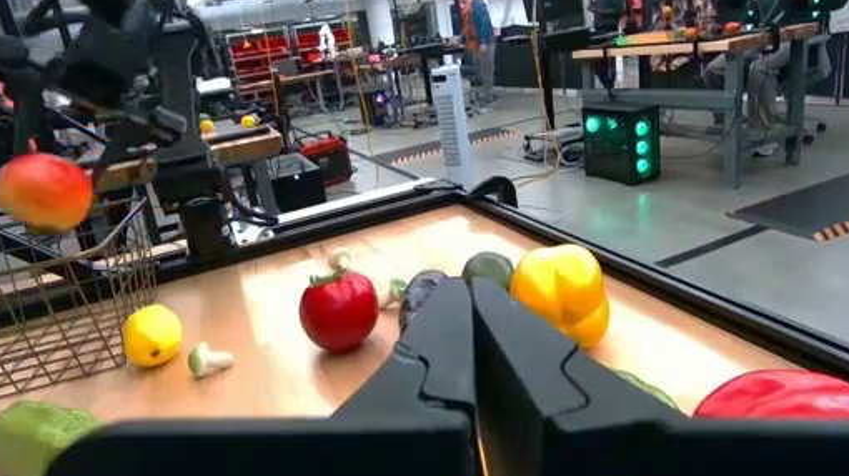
Input: I'm about to grab the lemon at x=152, y=325. How wide is it? I need it in meters. Format: JSON
Output: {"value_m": 0.049}
Input: the depth at the lemon at x=152, y=325? I need it in meters. Format: JSON
Output: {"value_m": 0.496}
